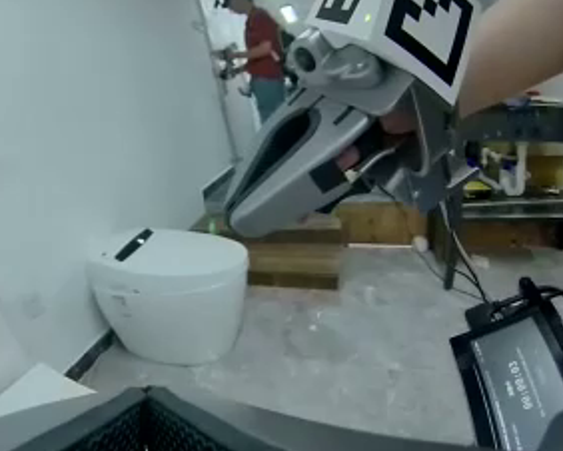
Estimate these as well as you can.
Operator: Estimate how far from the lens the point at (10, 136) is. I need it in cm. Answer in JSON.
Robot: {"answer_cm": 75.9}
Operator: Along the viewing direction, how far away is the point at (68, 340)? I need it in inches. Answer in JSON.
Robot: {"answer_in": 39.5}
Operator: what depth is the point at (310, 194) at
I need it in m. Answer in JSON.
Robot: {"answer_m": 0.174}
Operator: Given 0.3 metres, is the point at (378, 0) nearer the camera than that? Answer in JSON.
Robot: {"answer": true}
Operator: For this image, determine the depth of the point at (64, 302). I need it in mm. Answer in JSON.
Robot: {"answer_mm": 991}
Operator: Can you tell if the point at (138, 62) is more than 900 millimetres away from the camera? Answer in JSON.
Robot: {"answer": true}
